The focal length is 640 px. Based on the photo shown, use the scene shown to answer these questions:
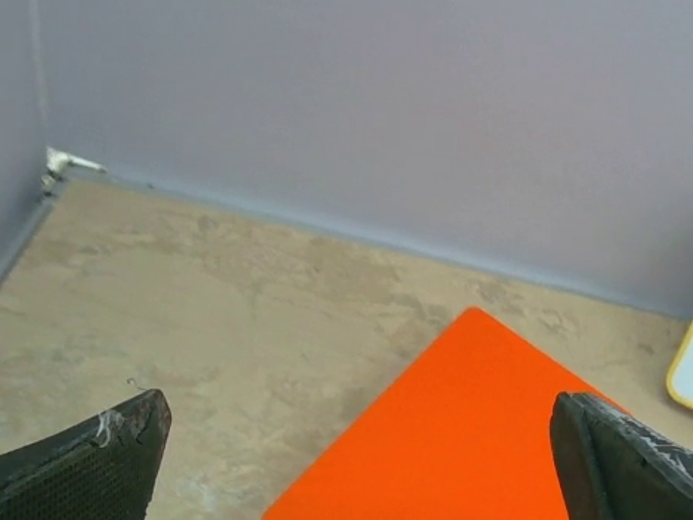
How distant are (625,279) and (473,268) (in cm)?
20.6

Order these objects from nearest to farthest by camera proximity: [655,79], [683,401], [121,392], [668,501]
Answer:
1. [668,501]
2. [121,392]
3. [655,79]
4. [683,401]

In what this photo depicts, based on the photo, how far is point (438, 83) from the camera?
0.66 meters

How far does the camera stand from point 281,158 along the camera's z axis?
736mm

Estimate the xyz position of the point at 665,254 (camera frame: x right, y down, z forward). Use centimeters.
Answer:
(40.1, -0.7, 76.3)

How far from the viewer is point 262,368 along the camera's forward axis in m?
0.60

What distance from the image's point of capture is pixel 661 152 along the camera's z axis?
674 mm

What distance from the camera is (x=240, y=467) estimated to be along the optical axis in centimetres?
52.1

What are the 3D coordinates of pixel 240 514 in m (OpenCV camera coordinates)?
(-0.082, 0.198, 0.490)

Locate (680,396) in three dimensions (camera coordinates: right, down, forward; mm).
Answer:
(370, 151, 662)

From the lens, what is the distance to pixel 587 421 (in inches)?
5.13

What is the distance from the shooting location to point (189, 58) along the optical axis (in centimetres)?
66.9

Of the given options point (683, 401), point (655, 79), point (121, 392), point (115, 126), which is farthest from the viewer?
point (115, 126)

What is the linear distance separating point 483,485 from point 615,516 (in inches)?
15.61

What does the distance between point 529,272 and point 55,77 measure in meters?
0.58

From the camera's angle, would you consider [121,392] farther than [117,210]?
No

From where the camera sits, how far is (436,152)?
2.319 feet

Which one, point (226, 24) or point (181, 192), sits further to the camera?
point (181, 192)

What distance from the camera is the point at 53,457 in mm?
101

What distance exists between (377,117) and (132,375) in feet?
1.17

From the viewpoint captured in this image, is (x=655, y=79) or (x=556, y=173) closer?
(x=655, y=79)

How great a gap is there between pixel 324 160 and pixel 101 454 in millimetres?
631

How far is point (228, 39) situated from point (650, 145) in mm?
455
